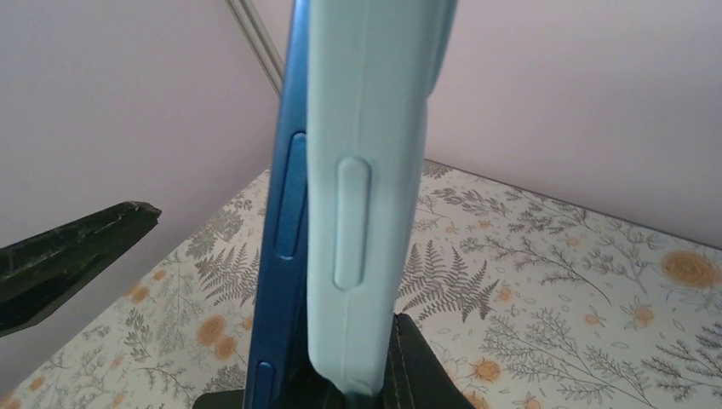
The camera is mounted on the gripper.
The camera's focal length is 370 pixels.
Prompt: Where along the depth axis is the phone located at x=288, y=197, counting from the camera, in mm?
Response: about 58 millimetres

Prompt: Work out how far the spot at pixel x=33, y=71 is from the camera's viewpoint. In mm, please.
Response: about 465 millimetres

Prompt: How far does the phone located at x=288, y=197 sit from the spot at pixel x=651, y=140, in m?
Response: about 0.371 metres

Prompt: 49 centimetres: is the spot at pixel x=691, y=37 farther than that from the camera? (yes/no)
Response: no

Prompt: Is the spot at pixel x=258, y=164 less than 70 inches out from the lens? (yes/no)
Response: yes

